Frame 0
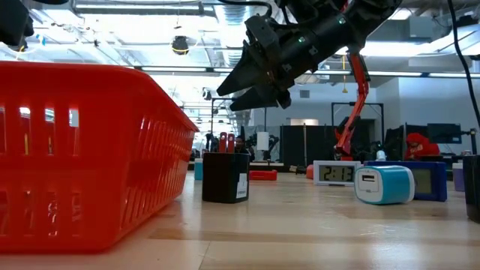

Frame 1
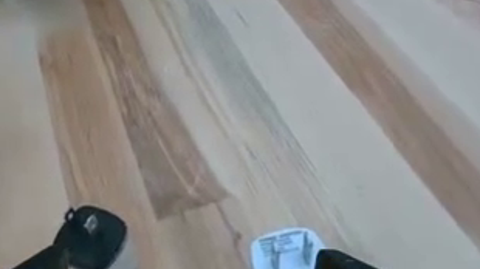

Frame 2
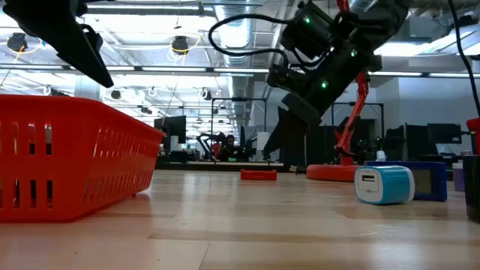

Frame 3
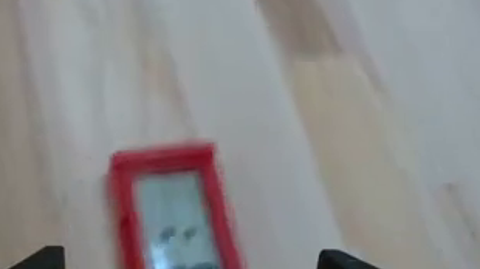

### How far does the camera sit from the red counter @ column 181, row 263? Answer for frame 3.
149 millimetres

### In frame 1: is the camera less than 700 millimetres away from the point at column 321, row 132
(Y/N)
Y

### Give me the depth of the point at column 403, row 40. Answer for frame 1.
341 millimetres

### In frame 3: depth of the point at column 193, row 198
160 millimetres

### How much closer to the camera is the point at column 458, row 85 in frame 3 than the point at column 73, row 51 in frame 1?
119 millimetres

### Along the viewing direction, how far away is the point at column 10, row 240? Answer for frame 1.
252 millimetres

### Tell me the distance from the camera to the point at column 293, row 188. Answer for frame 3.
189 millimetres

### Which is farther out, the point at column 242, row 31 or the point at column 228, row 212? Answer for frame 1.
the point at column 242, row 31

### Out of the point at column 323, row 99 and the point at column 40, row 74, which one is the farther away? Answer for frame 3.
the point at column 323, row 99

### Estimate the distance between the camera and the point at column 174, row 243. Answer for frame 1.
249 millimetres

